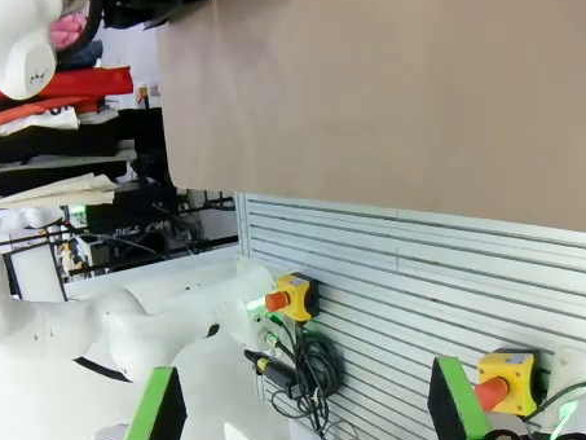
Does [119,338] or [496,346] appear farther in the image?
[119,338]

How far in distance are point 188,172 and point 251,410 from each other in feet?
2.289

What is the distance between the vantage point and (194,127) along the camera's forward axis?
0.970 metres

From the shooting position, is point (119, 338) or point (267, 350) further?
point (267, 350)

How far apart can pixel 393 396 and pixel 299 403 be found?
29.4 cm

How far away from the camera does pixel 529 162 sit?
0.406 meters

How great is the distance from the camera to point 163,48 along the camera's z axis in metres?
1.036

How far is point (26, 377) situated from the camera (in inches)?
39.31

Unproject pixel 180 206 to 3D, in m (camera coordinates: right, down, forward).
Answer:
(-0.798, -0.099, 3.262)

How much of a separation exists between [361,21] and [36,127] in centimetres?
174.1

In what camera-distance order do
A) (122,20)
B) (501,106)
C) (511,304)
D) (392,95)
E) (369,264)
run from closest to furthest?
(501,106)
(392,95)
(511,304)
(369,264)
(122,20)

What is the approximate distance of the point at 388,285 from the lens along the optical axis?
2.566 feet

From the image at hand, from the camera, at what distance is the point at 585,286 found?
0.493 metres

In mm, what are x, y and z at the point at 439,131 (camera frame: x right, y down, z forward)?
(159, -97, 488)

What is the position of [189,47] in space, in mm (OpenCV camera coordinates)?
(-218, -366, 930)

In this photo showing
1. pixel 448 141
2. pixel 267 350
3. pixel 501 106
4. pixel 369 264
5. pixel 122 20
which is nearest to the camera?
pixel 501 106

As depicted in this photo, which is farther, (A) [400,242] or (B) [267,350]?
(B) [267,350]

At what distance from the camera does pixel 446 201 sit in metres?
0.496

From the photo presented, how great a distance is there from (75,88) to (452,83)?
6.154 feet

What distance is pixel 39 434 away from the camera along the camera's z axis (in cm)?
99.2

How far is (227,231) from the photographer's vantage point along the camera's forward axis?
2918 mm

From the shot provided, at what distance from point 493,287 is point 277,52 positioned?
47.2 centimetres

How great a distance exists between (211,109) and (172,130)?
208 millimetres
